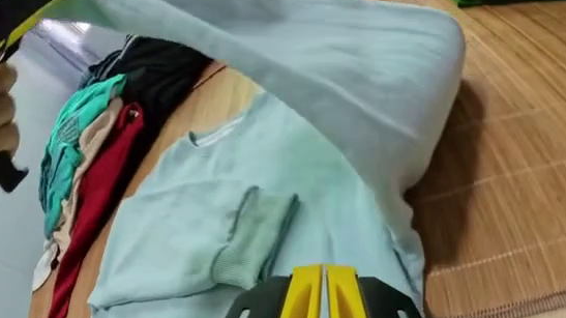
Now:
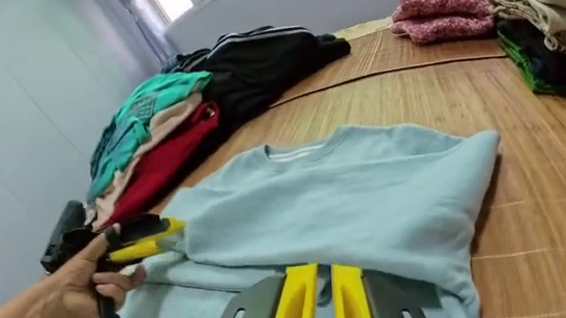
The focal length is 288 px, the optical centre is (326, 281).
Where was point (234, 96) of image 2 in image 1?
[153, 90]
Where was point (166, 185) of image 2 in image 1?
[110, 201]
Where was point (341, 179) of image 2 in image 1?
[264, 150]
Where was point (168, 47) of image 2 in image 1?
[86, 57]
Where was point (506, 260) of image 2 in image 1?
[446, 200]
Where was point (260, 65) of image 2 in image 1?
[173, 51]
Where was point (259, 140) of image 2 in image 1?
[185, 127]
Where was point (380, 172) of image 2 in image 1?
[301, 132]
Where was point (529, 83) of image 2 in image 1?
out of view
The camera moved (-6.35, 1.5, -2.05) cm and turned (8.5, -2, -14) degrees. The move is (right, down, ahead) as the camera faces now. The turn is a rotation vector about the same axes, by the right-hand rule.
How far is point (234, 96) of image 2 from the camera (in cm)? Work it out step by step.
Same point in image 1: (153, 90)
Lens distortion: too large to triangulate
Estimated depth ≈ 84.2 cm
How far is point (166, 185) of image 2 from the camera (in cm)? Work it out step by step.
Same point in image 1: (110, 201)
Lens distortion: too large to triangulate
Estimated depth ≈ 80.6 cm
